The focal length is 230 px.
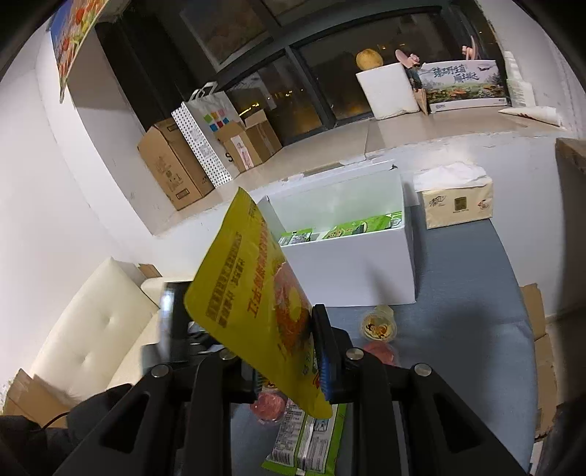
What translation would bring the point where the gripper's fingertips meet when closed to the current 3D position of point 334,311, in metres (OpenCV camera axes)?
(0.063, 0.045, 0.177)

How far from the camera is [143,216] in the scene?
0.838m

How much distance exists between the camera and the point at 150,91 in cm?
84.5

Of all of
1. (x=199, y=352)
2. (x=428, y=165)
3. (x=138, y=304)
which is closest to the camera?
(x=199, y=352)

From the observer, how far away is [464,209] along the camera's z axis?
10.99 inches

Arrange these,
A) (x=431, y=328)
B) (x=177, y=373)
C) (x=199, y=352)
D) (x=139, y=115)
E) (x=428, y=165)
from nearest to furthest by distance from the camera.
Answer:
1. (x=177, y=373)
2. (x=199, y=352)
3. (x=431, y=328)
4. (x=428, y=165)
5. (x=139, y=115)

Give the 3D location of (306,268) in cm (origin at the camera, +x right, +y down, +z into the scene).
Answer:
(2.1, 1.9, 27.6)

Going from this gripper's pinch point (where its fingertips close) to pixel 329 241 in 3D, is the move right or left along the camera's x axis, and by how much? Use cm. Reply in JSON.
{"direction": "right", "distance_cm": 4.1}

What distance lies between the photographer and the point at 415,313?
9.36 inches

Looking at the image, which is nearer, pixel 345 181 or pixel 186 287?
pixel 186 287

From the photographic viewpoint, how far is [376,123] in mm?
585

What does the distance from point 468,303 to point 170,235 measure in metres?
0.923

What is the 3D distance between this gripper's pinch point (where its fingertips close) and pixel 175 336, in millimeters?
119

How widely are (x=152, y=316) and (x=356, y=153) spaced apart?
4.373 ft

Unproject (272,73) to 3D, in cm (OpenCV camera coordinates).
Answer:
(-7.3, -78.5, 75.3)

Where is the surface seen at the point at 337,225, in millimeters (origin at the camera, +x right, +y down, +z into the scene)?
(98, -57, 451)

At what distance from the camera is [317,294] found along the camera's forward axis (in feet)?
1.004

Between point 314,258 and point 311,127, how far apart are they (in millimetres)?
848

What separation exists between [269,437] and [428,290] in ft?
0.878

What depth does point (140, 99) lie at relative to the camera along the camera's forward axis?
0.820 metres

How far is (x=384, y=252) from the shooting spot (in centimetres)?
21.5

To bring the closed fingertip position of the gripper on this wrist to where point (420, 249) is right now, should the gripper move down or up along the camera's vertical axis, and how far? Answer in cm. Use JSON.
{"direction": "up", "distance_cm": 4.2}

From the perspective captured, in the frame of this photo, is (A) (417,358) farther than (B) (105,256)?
No

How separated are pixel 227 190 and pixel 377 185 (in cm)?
50.7

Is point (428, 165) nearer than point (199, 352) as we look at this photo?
No

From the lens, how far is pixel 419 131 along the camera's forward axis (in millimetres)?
375

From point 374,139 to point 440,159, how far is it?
0.173m
